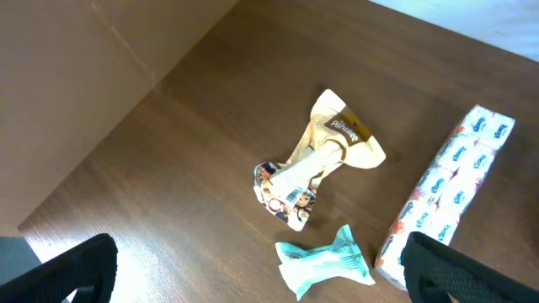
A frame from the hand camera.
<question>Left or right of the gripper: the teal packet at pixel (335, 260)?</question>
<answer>Right</answer>
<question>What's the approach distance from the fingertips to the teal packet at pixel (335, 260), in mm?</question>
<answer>192 millimetres</answer>
